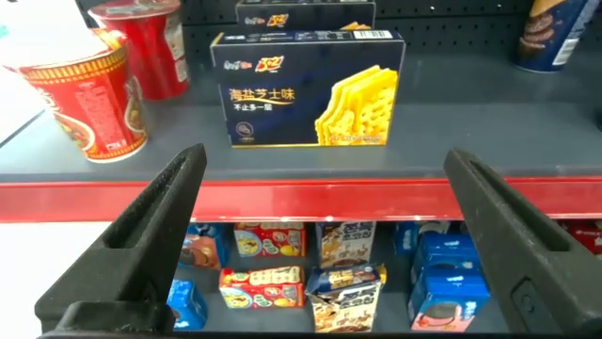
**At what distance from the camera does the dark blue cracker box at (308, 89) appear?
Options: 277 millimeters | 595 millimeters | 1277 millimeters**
277 millimeters

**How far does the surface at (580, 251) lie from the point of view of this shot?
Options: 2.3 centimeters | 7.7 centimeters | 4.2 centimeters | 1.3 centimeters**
7.7 centimeters

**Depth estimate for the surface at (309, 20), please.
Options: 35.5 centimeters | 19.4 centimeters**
35.5 centimeters

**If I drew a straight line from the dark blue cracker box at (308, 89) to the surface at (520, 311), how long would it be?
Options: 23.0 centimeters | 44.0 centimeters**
23.0 centimeters

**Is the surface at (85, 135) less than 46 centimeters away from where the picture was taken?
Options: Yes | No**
Yes

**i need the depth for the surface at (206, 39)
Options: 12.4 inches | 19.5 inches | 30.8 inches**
19.5 inches

